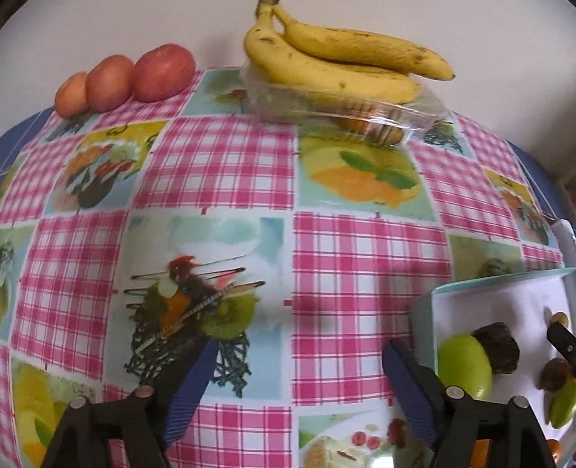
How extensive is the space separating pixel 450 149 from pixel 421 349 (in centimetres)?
25.3

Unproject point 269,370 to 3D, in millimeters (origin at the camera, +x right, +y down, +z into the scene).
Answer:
(-11, 77, 129)

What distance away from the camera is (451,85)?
0.282 meters

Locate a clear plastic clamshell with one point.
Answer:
[375, 115]

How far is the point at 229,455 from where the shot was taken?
0.329ft

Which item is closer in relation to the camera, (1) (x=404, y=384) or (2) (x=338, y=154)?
(1) (x=404, y=384)

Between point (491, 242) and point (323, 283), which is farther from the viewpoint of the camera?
point (491, 242)

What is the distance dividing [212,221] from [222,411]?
0.395 ft

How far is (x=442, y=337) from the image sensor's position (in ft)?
0.458

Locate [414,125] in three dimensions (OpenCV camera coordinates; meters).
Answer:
(0.112, -0.103, 0.197)

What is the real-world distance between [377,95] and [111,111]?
31.3cm

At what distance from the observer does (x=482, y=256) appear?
0.174 m

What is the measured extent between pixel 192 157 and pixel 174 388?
0.178 meters

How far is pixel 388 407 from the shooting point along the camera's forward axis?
0.120 meters

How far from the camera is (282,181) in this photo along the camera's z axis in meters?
0.187

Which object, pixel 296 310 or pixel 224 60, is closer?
pixel 296 310

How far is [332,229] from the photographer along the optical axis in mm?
171

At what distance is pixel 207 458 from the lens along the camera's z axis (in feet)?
0.320
